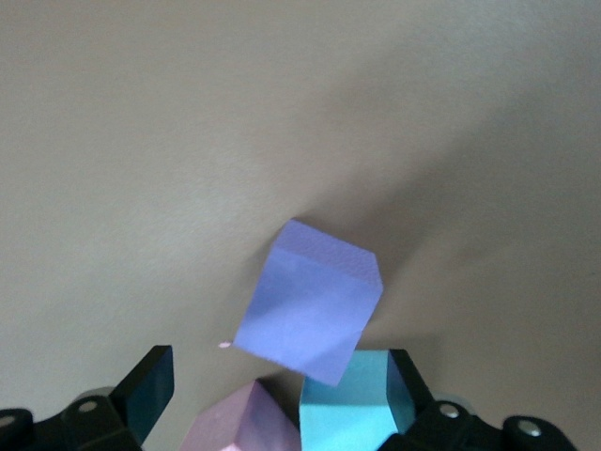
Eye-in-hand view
> Along the approach vector, what's the offset from the TCP to the purple block at column 317, row 291? Use cm. Roughly is fine.
2 cm
> Along the approach vector, what's the offset from the TCP to the light blue cube at column 347, row 417? Use cm. Roughly is fine.
3 cm
> how far left right up down to get on the light blue cube at column 347, row 417
Use cm. Roughly is fine.
3 cm right / 4 cm down
> Which way should you move, and how far in each direction, so you point directly at the purple block at column 317, row 291? Use cm. Roughly is fine.
2 cm right / 3 cm up
